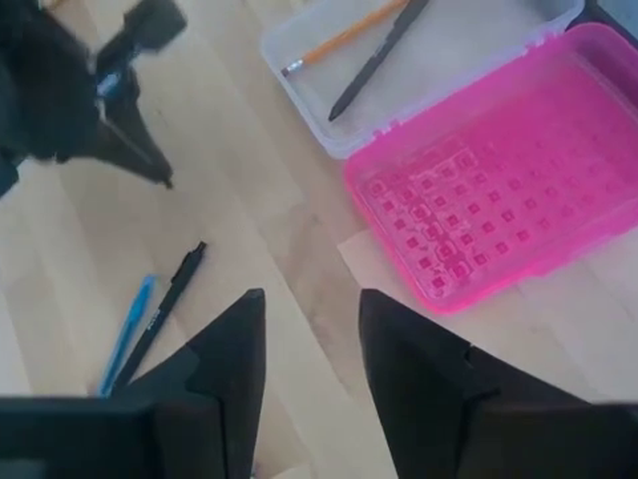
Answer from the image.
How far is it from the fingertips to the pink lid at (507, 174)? Around 0.278 metres to the pink lid at (507, 174).
